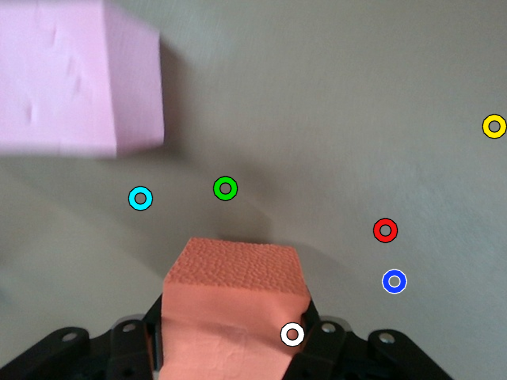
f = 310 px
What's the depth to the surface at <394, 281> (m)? 0.20
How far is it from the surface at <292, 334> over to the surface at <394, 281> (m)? 0.11
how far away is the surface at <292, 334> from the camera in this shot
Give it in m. 0.12
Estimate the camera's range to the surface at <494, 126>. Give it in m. 0.17
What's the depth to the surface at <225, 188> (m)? 0.19
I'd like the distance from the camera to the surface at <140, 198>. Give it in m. 0.20
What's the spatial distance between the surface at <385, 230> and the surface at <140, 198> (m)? 0.16
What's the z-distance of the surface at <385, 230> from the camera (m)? 0.19
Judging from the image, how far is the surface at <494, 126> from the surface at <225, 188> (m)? 0.16
